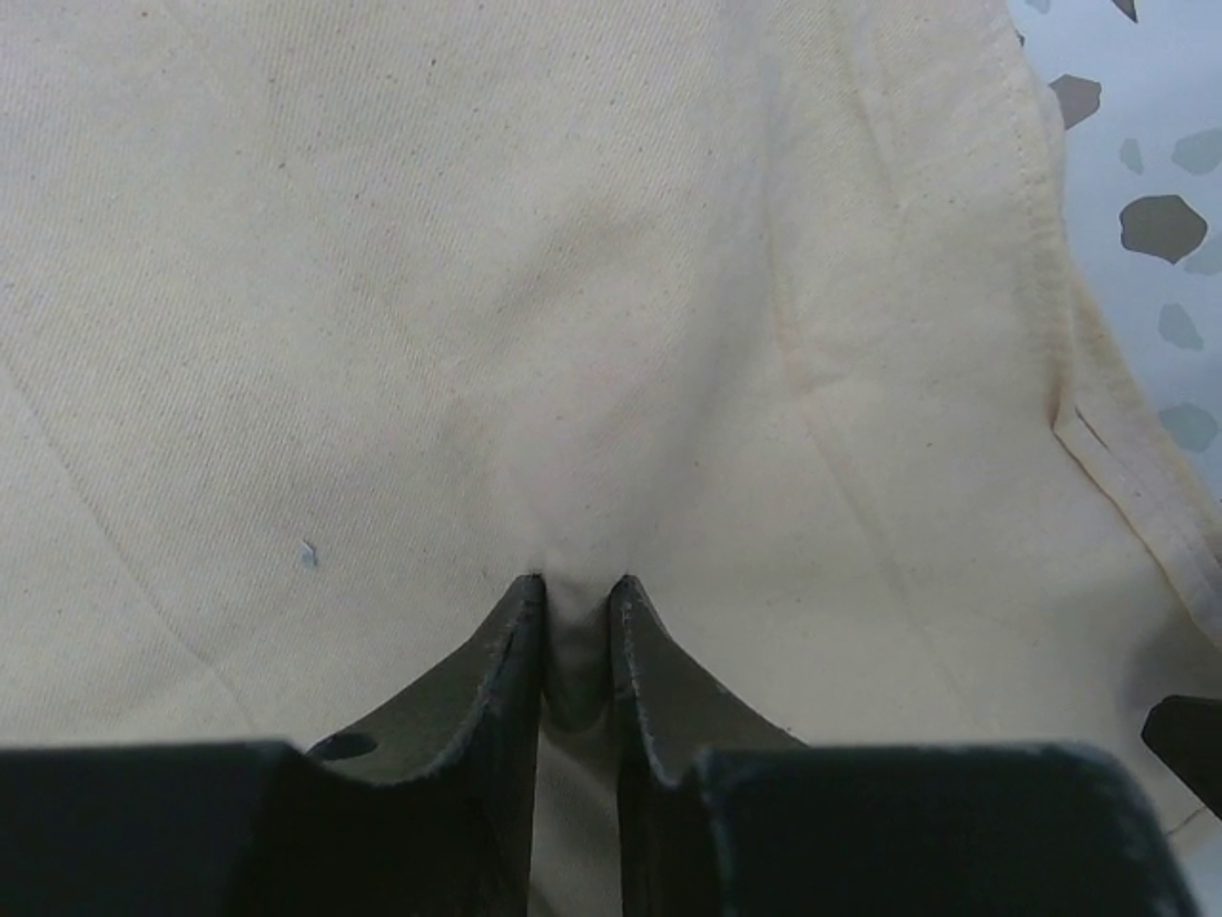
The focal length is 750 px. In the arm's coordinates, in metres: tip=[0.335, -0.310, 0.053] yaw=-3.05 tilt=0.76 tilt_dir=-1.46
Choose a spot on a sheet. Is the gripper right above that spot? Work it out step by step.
Sheet: at (478, 287)
Spot straight below the gripper: (583, 582)
Offset right in the image ≈ -0.021 m
Offset up in the image ≈ 0.059 m
Image right, in the arm's axes = (cos(yaw), sin(yaw)) = (cos(-3.05), sin(-3.05)) = (-0.996, -0.091)
Image up, in the arm's axes = (-sin(yaw), cos(yaw)) = (0.091, -0.996)
Move = offset right * image right + offset up * image up = -0.021 * (-0.996, -0.091) + 0.059 * (0.091, -0.996) = (0.026, -0.057) m
New position = tip + move = (0.335, -0.310) + (0.026, -0.057) = (0.361, -0.367) m
Distance to move = sqrt(0.026^2 + (-0.057)^2) = 0.063 m
Lined up (within 0.02 m)? 0.063 >= 0.02, so no
